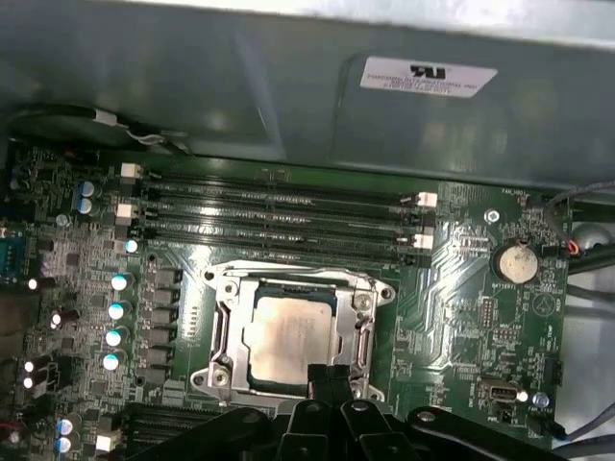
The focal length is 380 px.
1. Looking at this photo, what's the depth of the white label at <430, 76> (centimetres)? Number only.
9.2
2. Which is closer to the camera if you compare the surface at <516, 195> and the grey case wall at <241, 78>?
grey case wall at <241, 78>
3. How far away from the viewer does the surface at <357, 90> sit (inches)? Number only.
4.1
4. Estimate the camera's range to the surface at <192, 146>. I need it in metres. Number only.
0.198
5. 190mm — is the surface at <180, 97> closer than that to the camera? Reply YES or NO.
YES
